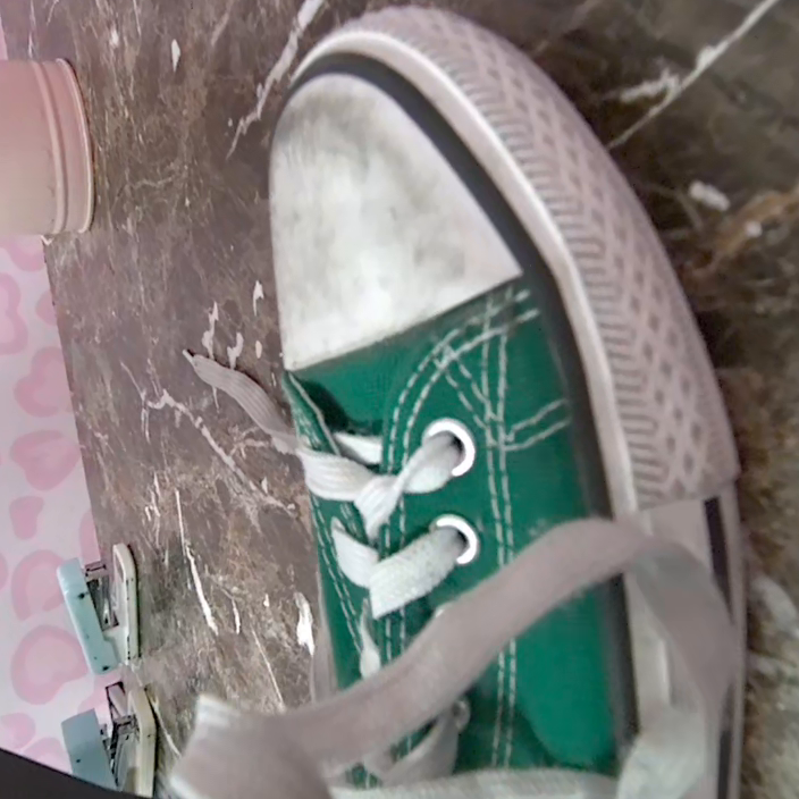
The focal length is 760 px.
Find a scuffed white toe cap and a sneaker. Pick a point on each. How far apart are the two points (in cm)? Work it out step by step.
Scuffed white toe cap: pixel (392, 249), depth: about 12.8 cm
Sneaker: pixel (506, 429), depth: about 12.3 cm
Gap across the image: about 3.4 cm
Depth gap = 12.8 - 12.3 = 0.5 cm
Distance = sqrt(gap across the image^2 + depth gap^2) = sqrt(3.4^2 + 0.5^2) = 3.4 cm
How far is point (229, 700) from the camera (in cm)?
40.1
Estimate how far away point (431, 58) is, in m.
0.12
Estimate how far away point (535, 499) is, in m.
0.12
